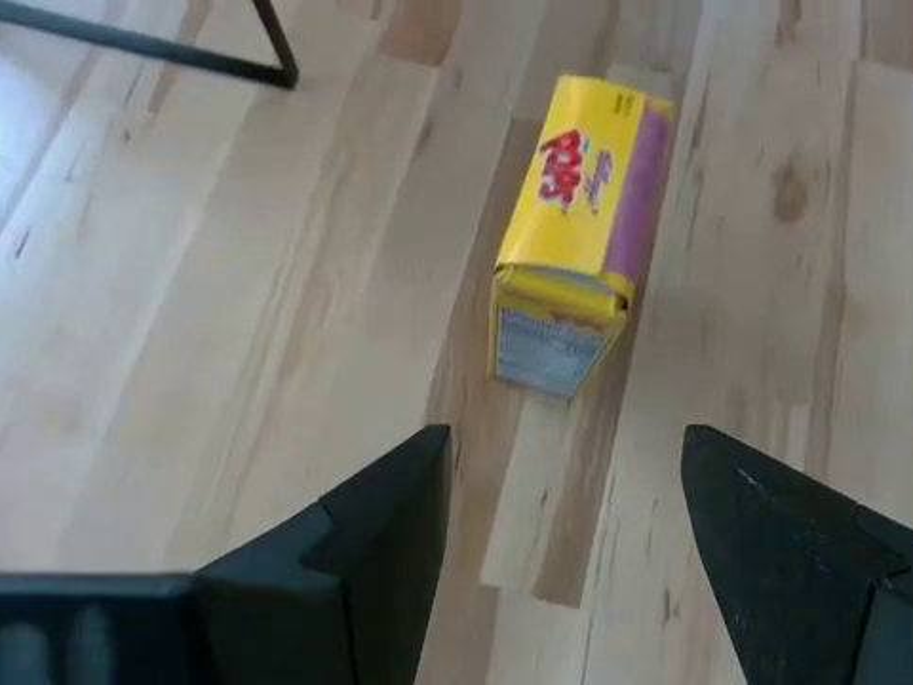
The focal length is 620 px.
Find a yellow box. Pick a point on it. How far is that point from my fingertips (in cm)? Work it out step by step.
Where the fingertips would meet: pixel (577, 456), depth ≈ 11.0 cm
Yellow box: pixel (581, 231), depth ≈ 17.0 cm
Forward = object depth - fingertip depth = 17.0 - 11.0 = 6.0 cm
Right of the fingertips ≈ 0.7 cm
Down from the fingertips ≈ -5.1 cm
Distance = sqrt(forward^2 + right^2 + down^2) = sqrt(6.0^2 + 0.7^2 + (-5.1)^2) = 7.9 cm
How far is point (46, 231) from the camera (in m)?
0.299
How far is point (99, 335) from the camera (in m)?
0.285
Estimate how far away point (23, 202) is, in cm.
30.2
